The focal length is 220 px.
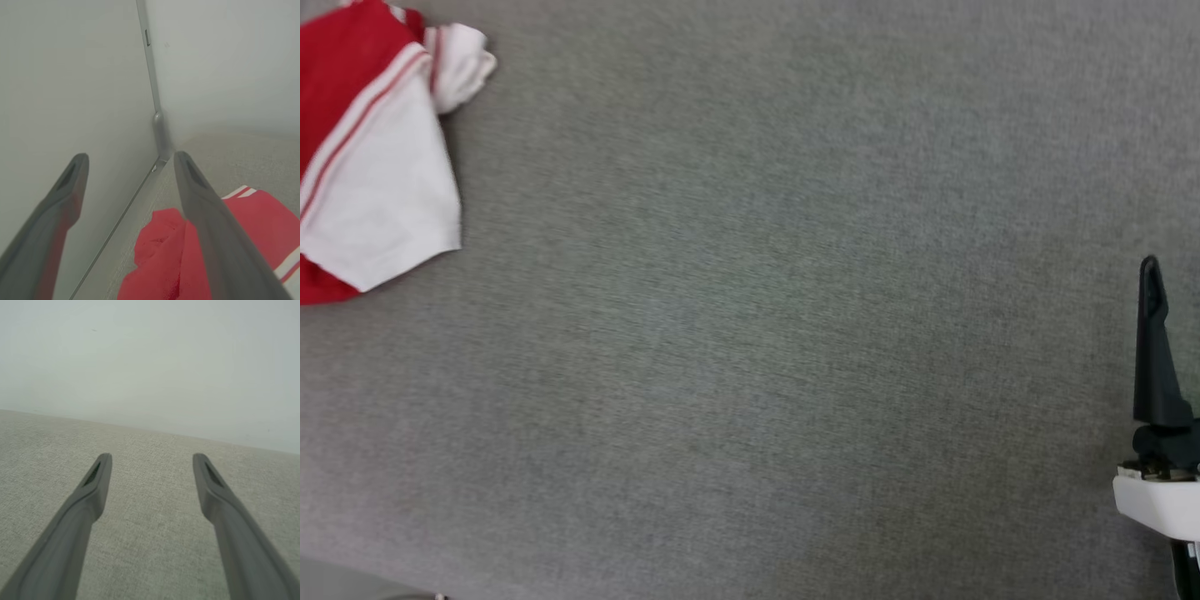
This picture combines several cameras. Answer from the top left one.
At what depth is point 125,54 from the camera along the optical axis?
442 mm

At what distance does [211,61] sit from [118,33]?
20.6 centimetres

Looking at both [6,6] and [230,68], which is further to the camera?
[230,68]

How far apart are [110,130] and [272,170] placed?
1.034ft

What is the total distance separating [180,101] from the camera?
59.3cm

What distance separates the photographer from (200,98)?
0.555m

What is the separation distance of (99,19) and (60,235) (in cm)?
37.9

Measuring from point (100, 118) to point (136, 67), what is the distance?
0.157 metres

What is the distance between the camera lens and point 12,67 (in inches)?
10.06

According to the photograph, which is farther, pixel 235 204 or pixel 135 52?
pixel 135 52

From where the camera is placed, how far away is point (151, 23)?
0.473 meters

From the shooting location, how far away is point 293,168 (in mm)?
335

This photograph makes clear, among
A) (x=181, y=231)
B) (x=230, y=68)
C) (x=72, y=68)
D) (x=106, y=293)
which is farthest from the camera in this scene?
(x=230, y=68)

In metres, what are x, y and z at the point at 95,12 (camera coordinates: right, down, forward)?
(-0.090, -0.226, 0.341)

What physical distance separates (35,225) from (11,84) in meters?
0.260

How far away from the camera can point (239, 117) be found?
0.534m

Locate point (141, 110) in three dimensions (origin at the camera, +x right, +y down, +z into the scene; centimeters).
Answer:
(-2.3, -10.3, 56.1)

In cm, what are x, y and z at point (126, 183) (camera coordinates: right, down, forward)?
(-6.6, 9.4, 60.4)

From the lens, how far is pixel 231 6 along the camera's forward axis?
0.377m

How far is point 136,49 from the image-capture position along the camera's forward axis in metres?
0.471

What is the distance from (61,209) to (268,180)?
0.324 meters

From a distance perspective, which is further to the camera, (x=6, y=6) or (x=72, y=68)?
(x=72, y=68)

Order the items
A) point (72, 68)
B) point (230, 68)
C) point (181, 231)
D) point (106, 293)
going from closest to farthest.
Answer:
point (181, 231), point (106, 293), point (72, 68), point (230, 68)
